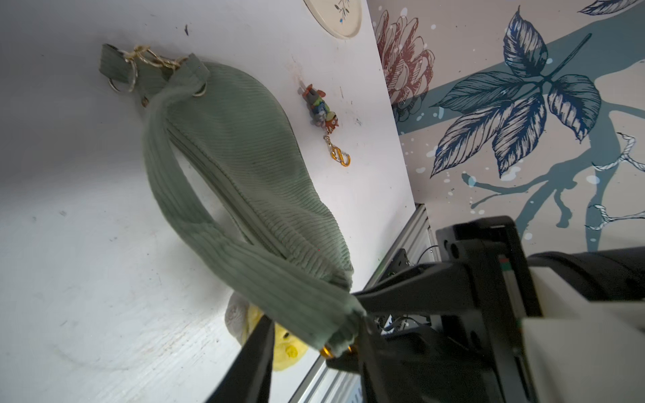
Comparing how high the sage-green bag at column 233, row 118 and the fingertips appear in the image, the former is higher.
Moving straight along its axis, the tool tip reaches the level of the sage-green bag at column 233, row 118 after 195 millimetres.
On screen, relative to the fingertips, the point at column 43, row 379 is lower.
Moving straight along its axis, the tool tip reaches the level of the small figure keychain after 328 millimetres.
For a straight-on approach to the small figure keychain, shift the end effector 13 millimetres right and 25 millimetres up.
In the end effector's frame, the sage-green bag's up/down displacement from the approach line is 48 millimetres up.
